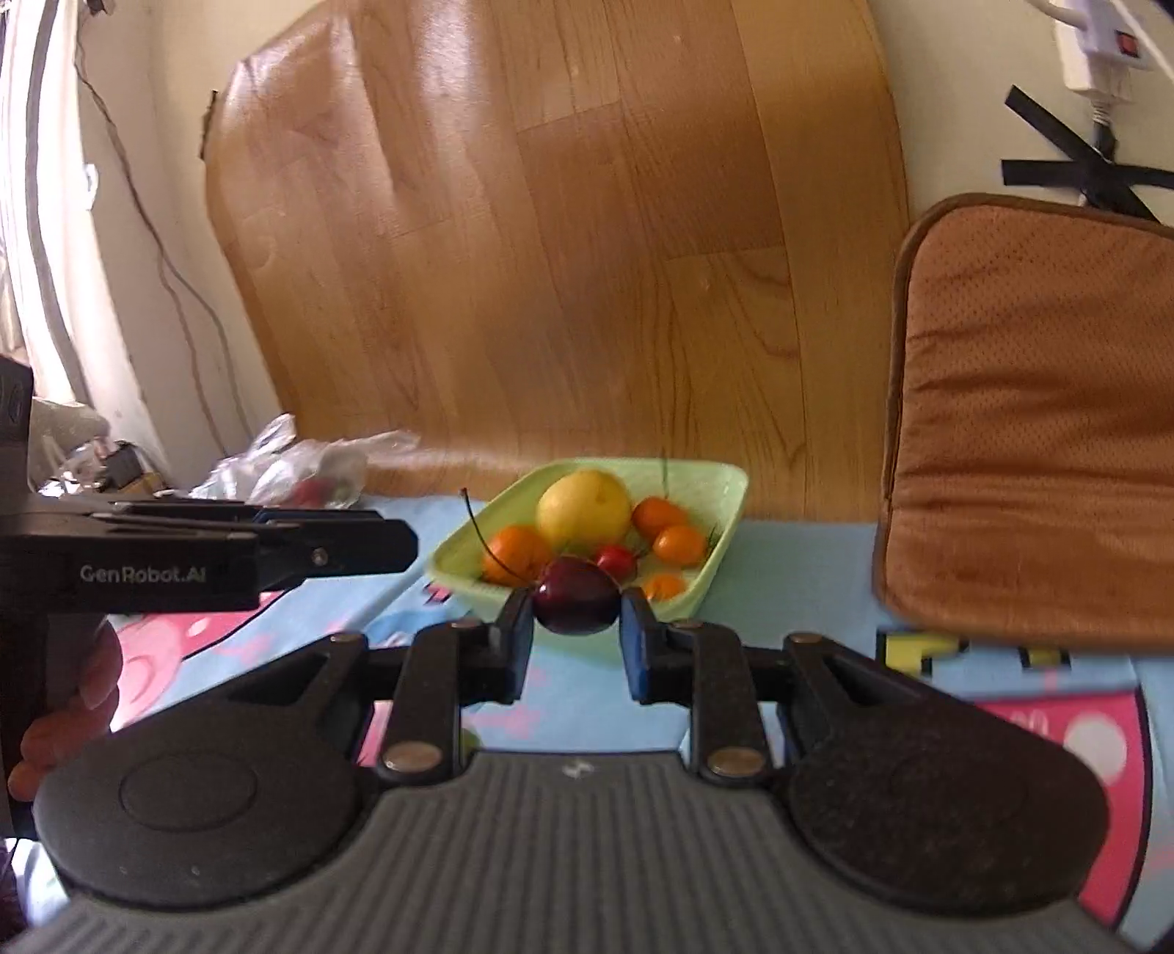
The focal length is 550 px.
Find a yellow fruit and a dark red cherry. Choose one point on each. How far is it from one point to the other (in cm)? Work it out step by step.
Yellow fruit: pixel (583, 506), depth ≈ 36.0 cm
Dark red cherry: pixel (576, 602), depth ≈ 13.8 cm
Difference in the image plane ≈ 1.2 cm
Depth difference = 36.0 - 13.8 = 22.2 cm
Straight-line distance = √(difference in the image plane² + depth difference²) = √(1.2² + 22.2²) = 22.2 cm
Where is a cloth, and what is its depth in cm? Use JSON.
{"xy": [808, 556], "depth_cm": 34.8}
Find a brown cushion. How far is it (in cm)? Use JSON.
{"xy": [1026, 410], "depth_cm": 28.4}
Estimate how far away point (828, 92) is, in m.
0.25
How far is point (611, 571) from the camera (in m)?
0.35
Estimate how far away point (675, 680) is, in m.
0.09
